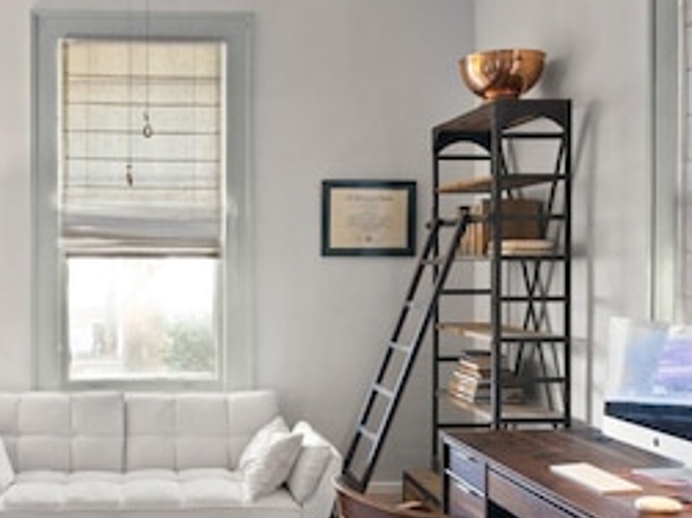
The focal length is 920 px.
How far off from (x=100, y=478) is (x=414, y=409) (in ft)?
5.78

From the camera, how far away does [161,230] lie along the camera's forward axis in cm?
478

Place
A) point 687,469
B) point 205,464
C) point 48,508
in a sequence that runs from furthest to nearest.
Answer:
point 205,464 > point 48,508 > point 687,469

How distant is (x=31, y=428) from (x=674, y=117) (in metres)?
3.07

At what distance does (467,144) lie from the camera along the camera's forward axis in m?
5.12

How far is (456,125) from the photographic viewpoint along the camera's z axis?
4.39m

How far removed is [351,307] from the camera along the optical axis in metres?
5.03

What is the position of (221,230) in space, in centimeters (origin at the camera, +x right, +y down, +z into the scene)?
(-66, -15, 486)

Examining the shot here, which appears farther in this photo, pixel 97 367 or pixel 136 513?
pixel 97 367

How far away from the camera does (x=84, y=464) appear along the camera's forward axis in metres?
4.34

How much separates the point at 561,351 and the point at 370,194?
52.9 inches

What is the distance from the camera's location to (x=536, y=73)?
4.11 metres

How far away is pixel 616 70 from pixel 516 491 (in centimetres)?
175

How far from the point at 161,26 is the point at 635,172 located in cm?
248

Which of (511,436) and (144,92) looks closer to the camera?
(511,436)

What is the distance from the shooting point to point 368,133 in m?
5.07

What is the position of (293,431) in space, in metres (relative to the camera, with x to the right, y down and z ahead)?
(-0.26, 0.83, 4.44)

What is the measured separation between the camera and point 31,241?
4619 millimetres

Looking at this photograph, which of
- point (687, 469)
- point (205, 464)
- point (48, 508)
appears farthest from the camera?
point (205, 464)

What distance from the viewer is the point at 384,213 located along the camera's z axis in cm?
505

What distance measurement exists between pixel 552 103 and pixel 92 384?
2.60 metres

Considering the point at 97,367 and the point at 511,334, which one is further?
the point at 97,367

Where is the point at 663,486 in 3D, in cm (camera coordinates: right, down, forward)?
(84, 63, 275)
